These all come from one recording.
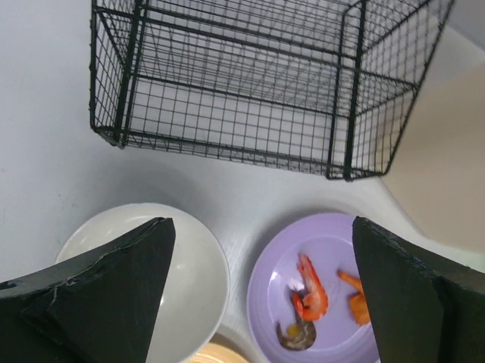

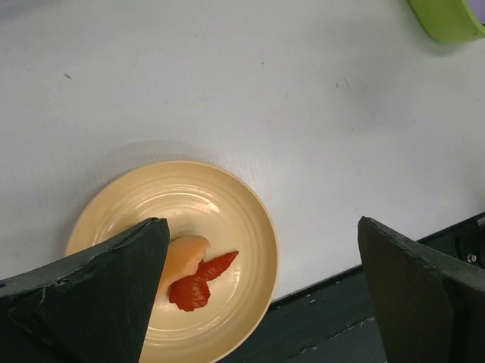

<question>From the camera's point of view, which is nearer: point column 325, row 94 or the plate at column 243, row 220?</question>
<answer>the plate at column 243, row 220</answer>
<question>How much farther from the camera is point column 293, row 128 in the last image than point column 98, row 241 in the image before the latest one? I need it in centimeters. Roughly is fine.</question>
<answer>7 centimeters</answer>
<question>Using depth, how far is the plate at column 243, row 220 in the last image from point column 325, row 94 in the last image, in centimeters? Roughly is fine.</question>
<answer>19 centimeters</answer>
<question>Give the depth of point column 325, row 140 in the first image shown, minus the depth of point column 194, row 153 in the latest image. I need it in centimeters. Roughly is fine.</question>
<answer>7 centimeters</answer>
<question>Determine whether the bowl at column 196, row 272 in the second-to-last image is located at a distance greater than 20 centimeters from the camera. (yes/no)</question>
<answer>yes</answer>
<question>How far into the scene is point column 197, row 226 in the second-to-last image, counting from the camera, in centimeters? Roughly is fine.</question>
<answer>33 centimeters</answer>
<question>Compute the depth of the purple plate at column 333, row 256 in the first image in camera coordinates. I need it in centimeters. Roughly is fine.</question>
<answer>40 centimeters</answer>
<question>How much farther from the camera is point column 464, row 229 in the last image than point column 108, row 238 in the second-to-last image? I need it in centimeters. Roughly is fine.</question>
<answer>15 centimeters</answer>
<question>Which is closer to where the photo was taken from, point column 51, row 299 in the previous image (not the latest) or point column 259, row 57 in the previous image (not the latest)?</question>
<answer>point column 51, row 299 in the previous image (not the latest)</answer>
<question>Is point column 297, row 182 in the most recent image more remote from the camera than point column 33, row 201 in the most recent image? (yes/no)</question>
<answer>yes</answer>
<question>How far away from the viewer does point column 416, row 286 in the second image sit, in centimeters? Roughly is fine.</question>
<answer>9 centimeters</answer>
